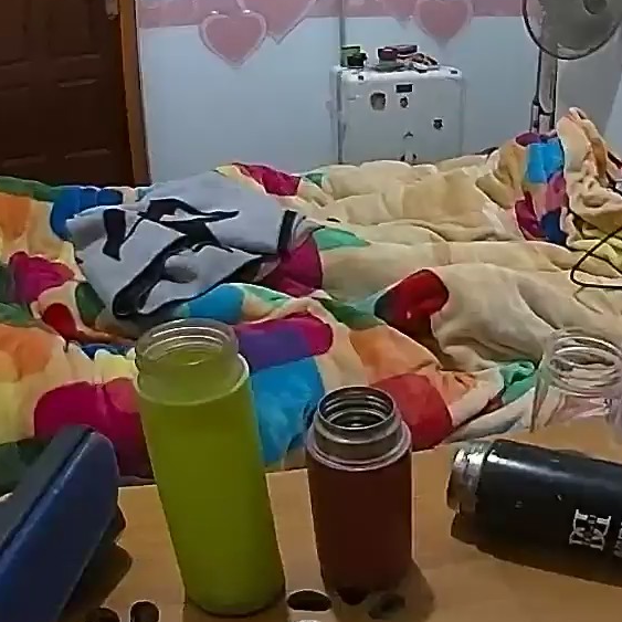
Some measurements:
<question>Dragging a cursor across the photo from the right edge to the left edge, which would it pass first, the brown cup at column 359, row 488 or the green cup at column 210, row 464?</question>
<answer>The brown cup</answer>
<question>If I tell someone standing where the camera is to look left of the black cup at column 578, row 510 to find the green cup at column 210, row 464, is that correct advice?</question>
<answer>Yes</answer>
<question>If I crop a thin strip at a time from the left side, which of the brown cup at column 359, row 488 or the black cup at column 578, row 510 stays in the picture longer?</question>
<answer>The black cup</answer>
